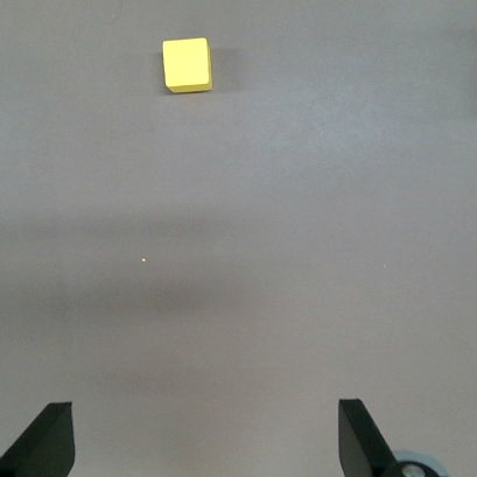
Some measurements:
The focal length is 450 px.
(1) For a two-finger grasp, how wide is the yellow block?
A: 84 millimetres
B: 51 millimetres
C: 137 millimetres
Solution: B
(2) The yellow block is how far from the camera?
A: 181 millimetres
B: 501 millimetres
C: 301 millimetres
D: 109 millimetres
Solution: B
